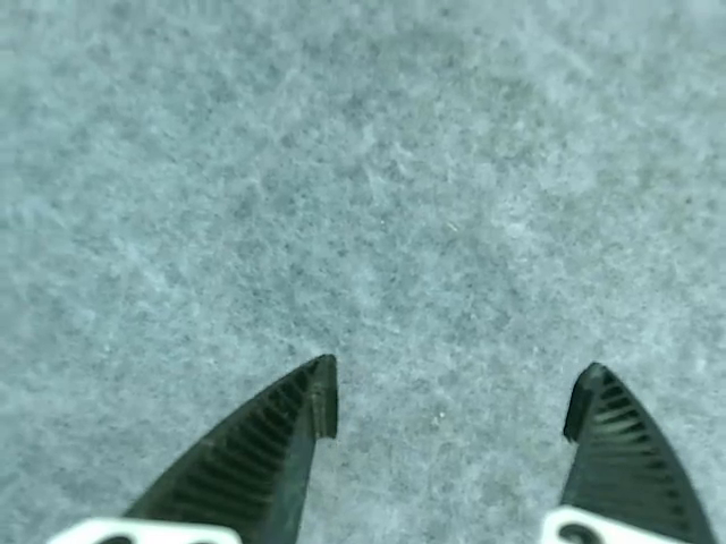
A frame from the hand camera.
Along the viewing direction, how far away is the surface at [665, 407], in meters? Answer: 0.138
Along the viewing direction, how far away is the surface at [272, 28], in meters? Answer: 0.128
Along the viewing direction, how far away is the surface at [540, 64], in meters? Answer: 0.132
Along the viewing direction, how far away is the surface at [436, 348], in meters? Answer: 0.133
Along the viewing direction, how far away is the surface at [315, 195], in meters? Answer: 0.130
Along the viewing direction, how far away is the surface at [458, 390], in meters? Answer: 0.134
